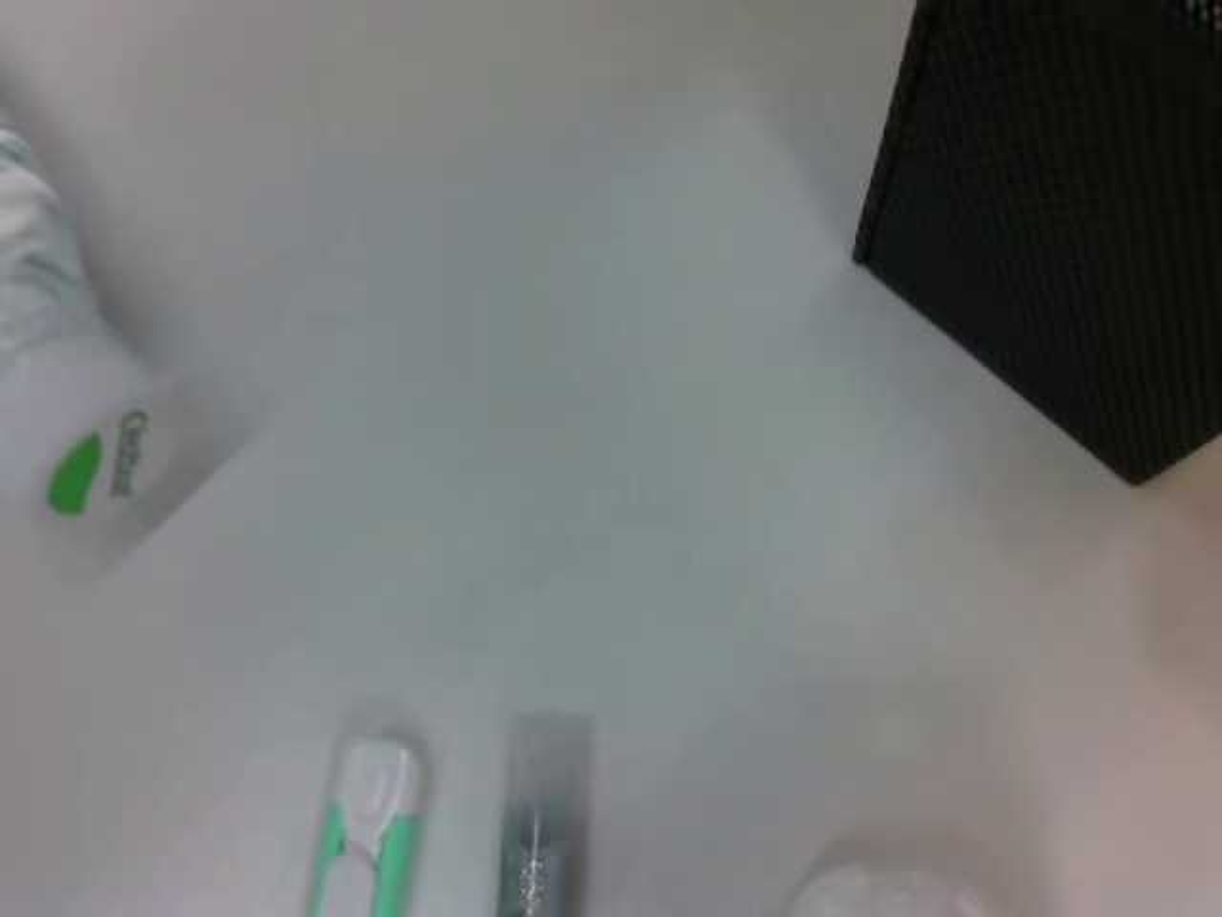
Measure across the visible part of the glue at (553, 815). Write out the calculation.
Actual size ≈ 1.6 cm
Edges: (503, 813), (589, 818)
Size in pixels = sqrt((589 - 503)^2 + (818 - 813)^2) = 86 px
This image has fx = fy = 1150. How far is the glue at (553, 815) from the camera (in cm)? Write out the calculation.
Distance from the camera = focal length * actual size / size in pixels = 1150 * 1.6 / 86 = 21.4 cm
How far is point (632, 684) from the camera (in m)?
0.218
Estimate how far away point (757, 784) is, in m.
0.211
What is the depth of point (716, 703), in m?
0.215
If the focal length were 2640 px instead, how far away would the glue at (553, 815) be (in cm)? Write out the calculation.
Distance from the camera = focal length * actual size / size in pixels = 2640 * 1.6 / 86 = 49.1 cm
